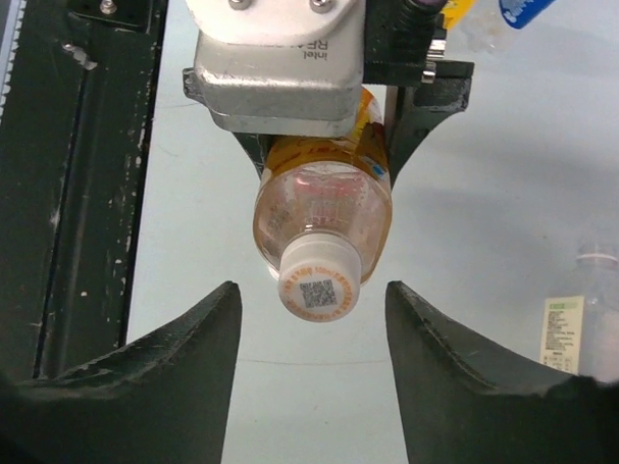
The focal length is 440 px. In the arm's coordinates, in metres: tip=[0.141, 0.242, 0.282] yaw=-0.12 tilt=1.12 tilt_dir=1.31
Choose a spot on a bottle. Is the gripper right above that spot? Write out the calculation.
Bottle: pixel (323, 201)
Spot straight below the gripper: (307, 291)
Error right in the image ≈ 0.009 m
Error up in the image ≈ 0.035 m
Image right, in the arm's axes = (cos(yaw), sin(yaw)) = (cos(-0.12), sin(-0.12)) = (0.993, -0.120)
Image up, in the arm's axes = (-sin(yaw), cos(yaw)) = (0.120, 0.993)
Move = error right × image right + error up × image up = 0.009 × (0.993, -0.120) + 0.035 × (0.120, 0.993) = (0.013, 0.034) m
Goal = tip + move = (0.141, 0.242) + (0.013, 0.034) = (0.154, 0.276) m
Length of the move = √(0.013² + 0.034²) = 0.036 m
Lined up (within 0.02 m)? 0.036 ≥ 0.02, so no
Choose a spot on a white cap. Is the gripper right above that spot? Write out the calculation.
White cap: pixel (320, 261)
Spot straight below the gripper: (307, 291)
Error right in the image ≈ 0.003 m
Error up in the image ≈ 0.009 m
Image right, in the arm's axes = (cos(yaw), sin(yaw)) = (cos(-0.12), sin(-0.12)) = (0.993, -0.120)
Image up, in the arm's axes = (-sin(yaw), cos(yaw)) = (0.120, 0.993)
Move = error right × image right + error up × image up = 0.003 × (0.993, -0.120) + 0.009 × (0.120, 0.993) = (0.004, 0.009) m
Goal = tip + move = (0.141, 0.242) + (0.004, 0.009) = (0.145, 0.251) m
Length of the move = √(0.004² + 0.009²) = 0.010 m
Lined up (within 0.02 m)? 0.010 < 0.02, so yes
